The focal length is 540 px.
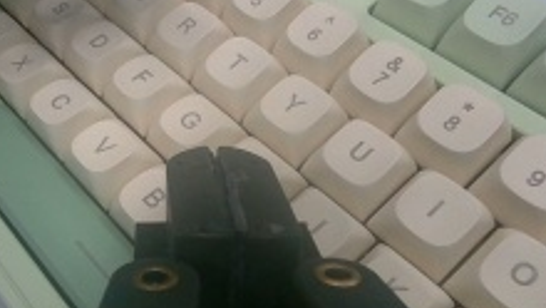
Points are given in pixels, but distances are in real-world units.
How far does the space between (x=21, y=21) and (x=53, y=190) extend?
0.202 feet

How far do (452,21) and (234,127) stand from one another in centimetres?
5.7

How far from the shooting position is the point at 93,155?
11.9 cm

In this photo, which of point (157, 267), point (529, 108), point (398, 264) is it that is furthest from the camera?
point (529, 108)

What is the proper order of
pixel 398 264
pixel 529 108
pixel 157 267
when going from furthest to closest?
pixel 529 108
pixel 398 264
pixel 157 267

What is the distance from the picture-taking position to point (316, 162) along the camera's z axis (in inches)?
4.72

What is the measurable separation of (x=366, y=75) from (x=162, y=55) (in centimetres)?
5.1

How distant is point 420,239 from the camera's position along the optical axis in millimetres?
109

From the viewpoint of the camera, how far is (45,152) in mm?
124

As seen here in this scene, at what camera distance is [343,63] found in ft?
0.434

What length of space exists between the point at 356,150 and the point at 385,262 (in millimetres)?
25

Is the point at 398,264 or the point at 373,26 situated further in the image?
the point at 373,26

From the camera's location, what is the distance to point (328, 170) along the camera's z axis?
118mm

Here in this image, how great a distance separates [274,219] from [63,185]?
0.202ft

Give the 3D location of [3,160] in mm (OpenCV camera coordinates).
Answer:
(-65, 1, 122)

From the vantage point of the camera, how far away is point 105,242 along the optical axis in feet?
0.358

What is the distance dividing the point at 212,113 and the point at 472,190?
5.7 cm

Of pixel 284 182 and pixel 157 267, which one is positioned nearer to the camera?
pixel 157 267

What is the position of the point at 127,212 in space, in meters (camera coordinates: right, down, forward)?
(-0.031, 0.012, 0.112)

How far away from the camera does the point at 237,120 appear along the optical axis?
131 millimetres

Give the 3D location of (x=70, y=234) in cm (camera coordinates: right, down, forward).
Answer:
(-4.3, 1.7, 11.0)

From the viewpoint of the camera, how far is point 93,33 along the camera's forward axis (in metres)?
0.141
